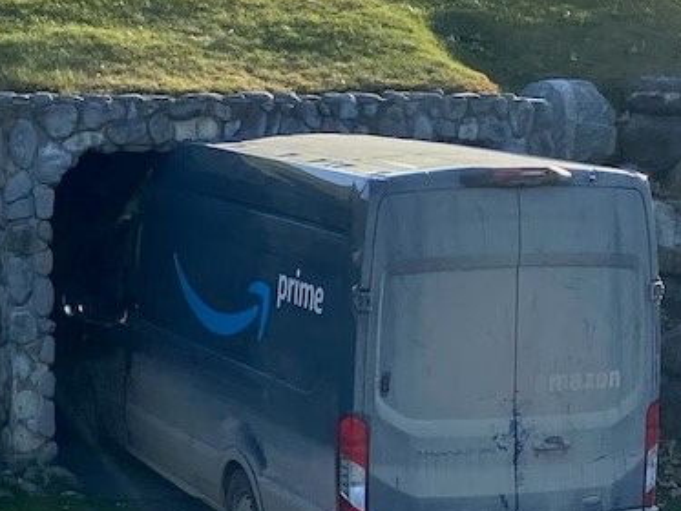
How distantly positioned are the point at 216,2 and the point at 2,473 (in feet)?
18.8

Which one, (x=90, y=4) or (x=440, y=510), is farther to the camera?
(x=90, y=4)

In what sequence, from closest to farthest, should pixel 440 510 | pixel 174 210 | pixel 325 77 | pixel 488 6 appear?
pixel 440 510 → pixel 174 210 → pixel 325 77 → pixel 488 6

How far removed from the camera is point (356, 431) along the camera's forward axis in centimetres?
912

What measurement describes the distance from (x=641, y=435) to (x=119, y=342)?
4.57 meters

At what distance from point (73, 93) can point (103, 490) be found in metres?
3.05

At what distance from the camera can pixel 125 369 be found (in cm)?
1265

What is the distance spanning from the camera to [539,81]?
15.2m

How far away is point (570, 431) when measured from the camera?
9497 millimetres

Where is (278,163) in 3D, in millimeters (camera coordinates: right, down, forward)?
(-379, -562, 10210)

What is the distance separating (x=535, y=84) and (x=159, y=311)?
4656 millimetres

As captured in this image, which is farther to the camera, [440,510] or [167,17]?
[167,17]

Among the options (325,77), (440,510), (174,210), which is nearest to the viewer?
(440,510)

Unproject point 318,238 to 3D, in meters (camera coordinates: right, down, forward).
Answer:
(-0.12, -0.10, 9.54)

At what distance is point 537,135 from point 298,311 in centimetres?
472

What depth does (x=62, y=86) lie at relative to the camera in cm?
1327

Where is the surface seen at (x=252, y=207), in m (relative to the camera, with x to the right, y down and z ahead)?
(-0.55, -0.30, 10.51)

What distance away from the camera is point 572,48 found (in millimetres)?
15994

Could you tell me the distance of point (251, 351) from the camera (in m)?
10.4

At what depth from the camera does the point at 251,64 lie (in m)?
14.5

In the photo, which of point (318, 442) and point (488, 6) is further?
point (488, 6)

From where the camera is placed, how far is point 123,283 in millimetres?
12650

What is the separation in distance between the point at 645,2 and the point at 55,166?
290 inches
